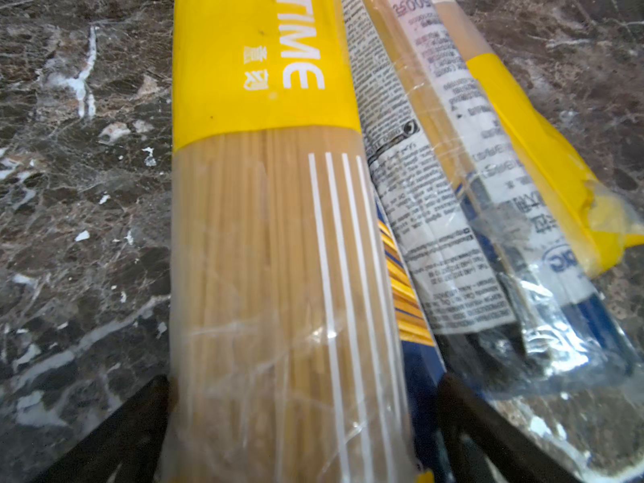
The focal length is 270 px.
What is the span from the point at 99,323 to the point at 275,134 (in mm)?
112

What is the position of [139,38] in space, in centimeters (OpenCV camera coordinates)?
(-12.2, -12.7, 16.9)

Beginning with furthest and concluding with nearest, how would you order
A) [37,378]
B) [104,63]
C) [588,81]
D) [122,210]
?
[588,81] → [104,63] → [122,210] → [37,378]

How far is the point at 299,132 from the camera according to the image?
9.4 centimetres

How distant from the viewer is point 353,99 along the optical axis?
0.107m

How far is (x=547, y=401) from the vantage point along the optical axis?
0.144 meters

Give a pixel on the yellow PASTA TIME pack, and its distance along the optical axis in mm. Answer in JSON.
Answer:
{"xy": [265, 250], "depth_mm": 84}

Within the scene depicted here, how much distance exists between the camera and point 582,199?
0.139m

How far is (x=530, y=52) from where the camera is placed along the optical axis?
232 millimetres

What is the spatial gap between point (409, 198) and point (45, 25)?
249 mm

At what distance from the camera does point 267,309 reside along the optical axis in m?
0.080

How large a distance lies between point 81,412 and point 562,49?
39.3cm

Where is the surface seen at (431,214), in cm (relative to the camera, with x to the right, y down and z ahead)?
(4.8, -1.1, 12.3)

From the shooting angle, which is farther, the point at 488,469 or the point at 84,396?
the point at 84,396

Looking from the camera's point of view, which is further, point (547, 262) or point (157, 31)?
point (157, 31)

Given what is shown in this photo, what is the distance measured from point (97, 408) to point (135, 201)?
9.0cm

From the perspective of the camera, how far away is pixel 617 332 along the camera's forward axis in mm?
111

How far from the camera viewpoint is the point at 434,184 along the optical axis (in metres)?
0.124
